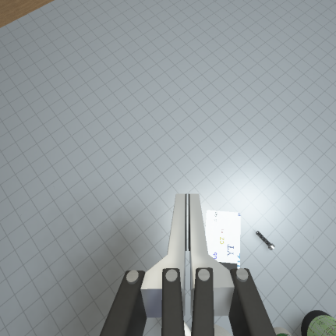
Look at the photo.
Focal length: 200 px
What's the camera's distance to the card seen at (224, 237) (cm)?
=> 31
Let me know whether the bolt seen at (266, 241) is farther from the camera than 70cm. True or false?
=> False
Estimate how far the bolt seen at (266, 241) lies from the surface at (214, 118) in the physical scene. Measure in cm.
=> 22
